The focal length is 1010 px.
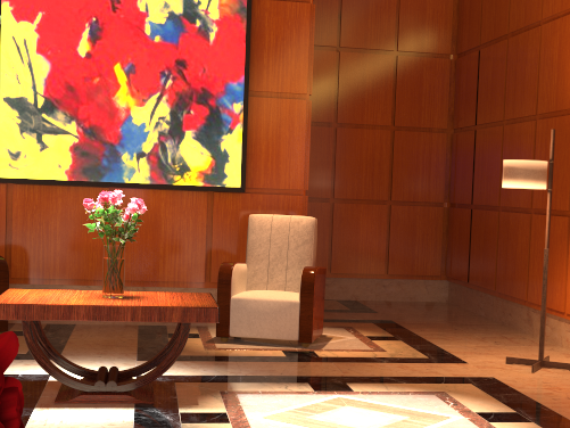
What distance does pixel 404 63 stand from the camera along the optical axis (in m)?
10.8

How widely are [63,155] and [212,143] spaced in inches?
46.7

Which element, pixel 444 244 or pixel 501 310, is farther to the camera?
pixel 444 244

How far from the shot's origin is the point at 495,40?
9.71 meters

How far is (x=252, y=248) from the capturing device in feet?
26.1

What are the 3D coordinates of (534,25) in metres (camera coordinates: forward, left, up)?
(8.74, -2.17, 1.64)

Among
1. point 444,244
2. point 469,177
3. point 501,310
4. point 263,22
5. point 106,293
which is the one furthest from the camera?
point 444,244

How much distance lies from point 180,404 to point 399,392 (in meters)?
1.35

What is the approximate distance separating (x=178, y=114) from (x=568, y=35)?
319cm

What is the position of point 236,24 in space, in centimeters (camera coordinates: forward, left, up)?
(831, 40, 154)

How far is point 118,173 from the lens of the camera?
324 inches

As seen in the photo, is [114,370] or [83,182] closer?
[114,370]

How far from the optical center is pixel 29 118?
26.6 ft

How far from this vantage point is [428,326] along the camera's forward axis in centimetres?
894

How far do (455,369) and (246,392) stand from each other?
1.69 m

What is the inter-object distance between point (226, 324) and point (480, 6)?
15.0 feet

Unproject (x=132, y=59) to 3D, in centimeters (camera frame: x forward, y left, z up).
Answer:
(821, 122, 123)

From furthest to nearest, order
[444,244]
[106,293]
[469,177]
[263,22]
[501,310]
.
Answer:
[444,244], [469,177], [501,310], [263,22], [106,293]

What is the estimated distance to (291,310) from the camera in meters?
7.46

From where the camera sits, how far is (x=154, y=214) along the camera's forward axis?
833 centimetres

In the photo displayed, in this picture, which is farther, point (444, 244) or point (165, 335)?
point (444, 244)

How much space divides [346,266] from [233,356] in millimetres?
3975

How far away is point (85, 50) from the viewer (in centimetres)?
815
